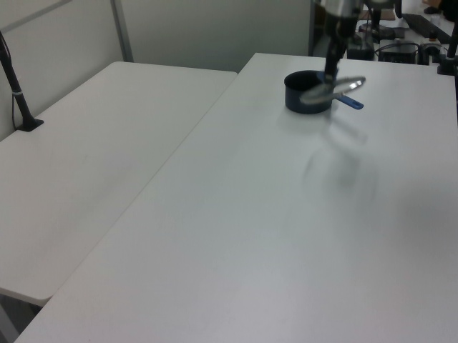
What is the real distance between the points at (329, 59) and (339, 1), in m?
0.131
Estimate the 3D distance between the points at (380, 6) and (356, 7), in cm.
11.9
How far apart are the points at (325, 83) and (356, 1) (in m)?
0.209
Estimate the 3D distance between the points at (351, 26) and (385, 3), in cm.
15.9
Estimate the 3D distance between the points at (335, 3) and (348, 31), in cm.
7.5
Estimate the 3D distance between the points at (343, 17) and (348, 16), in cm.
1.2
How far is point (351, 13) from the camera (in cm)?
99.1
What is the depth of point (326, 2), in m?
1.008
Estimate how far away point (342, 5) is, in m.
0.979
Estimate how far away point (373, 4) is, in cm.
87.4
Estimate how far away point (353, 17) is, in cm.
103.1
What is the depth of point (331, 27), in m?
1.027
